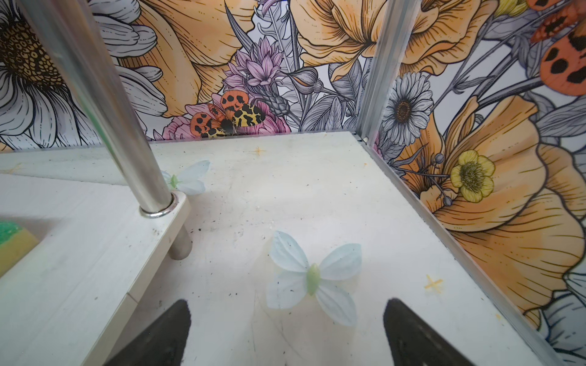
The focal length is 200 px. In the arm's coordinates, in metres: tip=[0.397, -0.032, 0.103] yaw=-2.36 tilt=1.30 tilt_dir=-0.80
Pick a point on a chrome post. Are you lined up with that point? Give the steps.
Chrome post: at (62, 22)
Going straight down, the gripper lands at: (282, 362)
Offset right in the picture ≈ -0.106 m
Offset up in the picture ≈ 0.087 m
Picture right, in the arm's axes = (cos(yaw), sin(yaw)) = (cos(-2.36), sin(-2.36)) = (-0.710, -0.704)
Picture up, in the arm's axes = (-sin(yaw), cos(yaw)) = (0.704, -0.710)
Move = offset right × picture right + offset up × picture up = -0.106 × (-0.710, -0.704) + 0.087 × (0.704, -0.710) = (0.137, 0.013) m
Goal = tip + move = (0.397, -0.032) + (0.137, 0.013) = (0.534, -0.019) m
Distance to move = √(0.137² + 0.013²) = 0.138 m
Lined up (within 0.02 m)? 0.138 ≥ 0.02, so no
